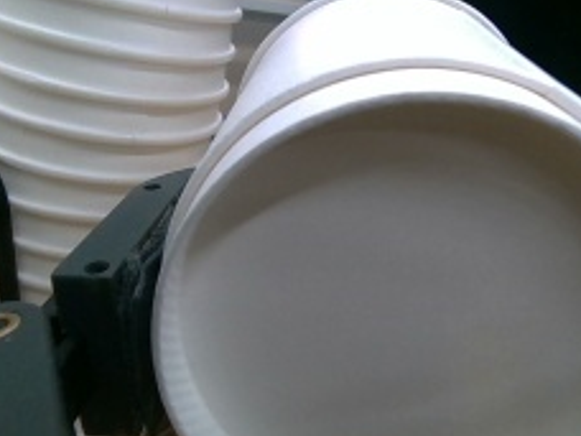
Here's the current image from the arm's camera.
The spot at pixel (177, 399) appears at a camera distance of 7.6 cm.
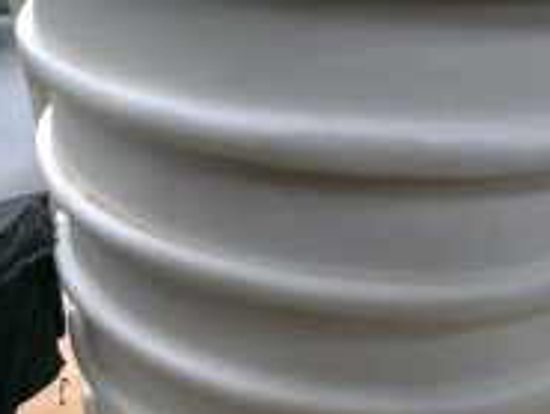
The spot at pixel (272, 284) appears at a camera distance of 5.2 cm.
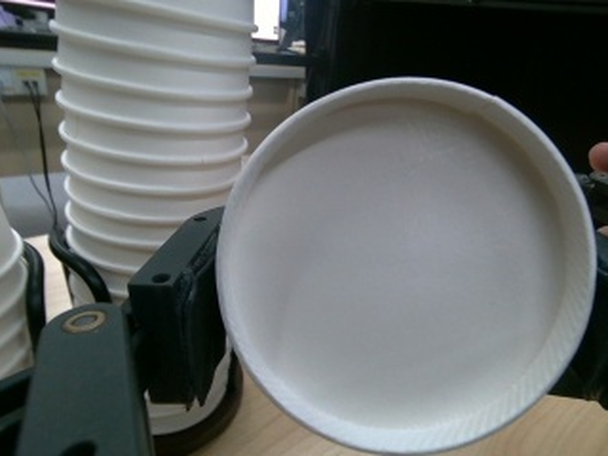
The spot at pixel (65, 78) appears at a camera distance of 18.0 cm.
